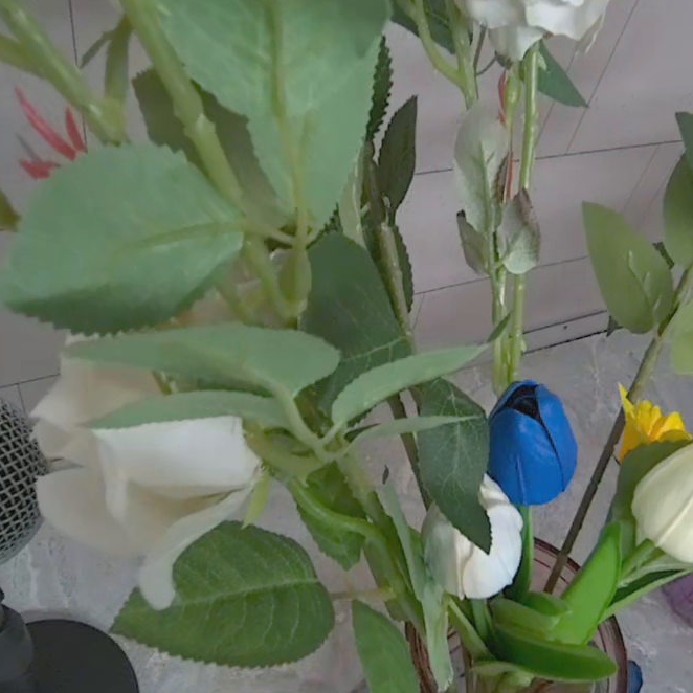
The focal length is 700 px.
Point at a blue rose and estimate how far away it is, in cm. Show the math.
Position in the image: (531, 455)
Edges: (530, 506), (536, 384)
Size in the image = sqrt((536 - 530)^2 + (506 - 384)^2) = 122 px
Physical size: about 4.0 cm
Depth = focal length * physical size / size in the image = 700 * 4.0 / 122 = 23.0 cm
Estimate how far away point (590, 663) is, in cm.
25.0
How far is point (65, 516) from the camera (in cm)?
16.5
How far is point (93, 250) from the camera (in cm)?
11.4
